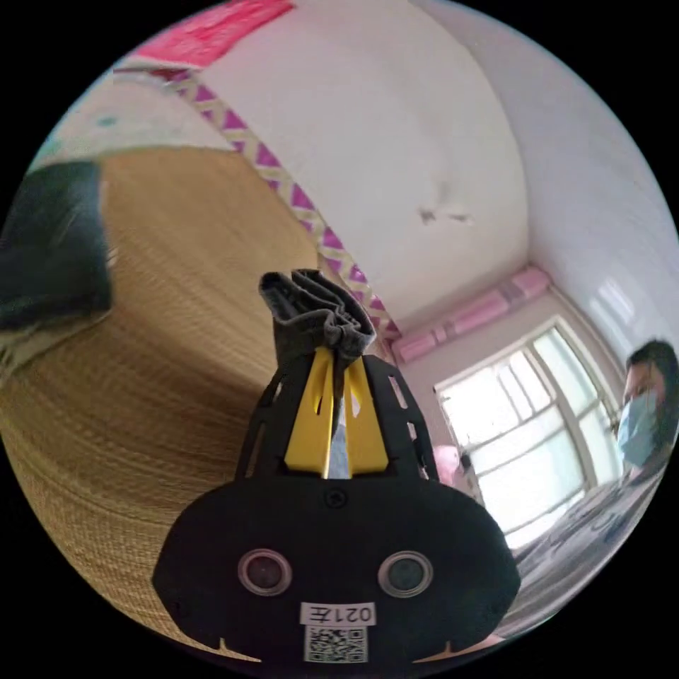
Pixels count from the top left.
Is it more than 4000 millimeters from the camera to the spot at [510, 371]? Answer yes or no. No
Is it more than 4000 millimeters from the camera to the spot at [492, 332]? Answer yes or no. No
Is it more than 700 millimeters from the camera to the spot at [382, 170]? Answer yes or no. Yes
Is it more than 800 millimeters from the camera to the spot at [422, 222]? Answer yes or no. Yes
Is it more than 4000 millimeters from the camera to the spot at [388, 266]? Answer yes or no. No
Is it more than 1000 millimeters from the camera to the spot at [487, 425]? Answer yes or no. Yes
